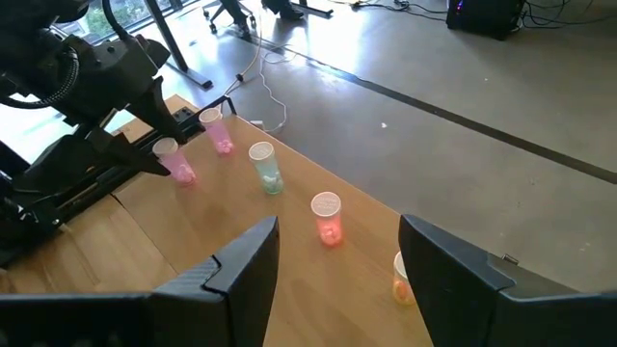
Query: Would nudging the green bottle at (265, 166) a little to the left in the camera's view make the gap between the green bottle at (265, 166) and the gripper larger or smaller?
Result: larger
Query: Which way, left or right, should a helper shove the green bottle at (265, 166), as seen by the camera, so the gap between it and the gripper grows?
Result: left
